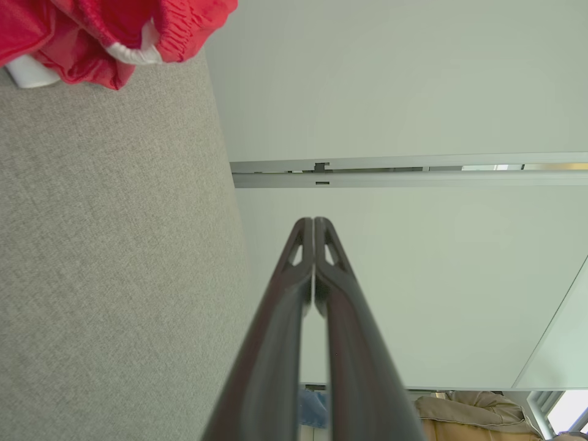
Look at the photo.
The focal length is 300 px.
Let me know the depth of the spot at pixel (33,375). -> Approximately 15.3 centimetres.
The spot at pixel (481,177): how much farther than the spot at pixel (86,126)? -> Approximately 49.9 centimetres.
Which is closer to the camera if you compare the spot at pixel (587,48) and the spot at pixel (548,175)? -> The spot at pixel (587,48).
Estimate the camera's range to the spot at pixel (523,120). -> Approximately 59.7 centimetres.
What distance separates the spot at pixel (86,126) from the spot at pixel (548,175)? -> Approximately 86.3 centimetres.
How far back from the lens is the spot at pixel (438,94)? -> Approximately 59.9 centimetres.
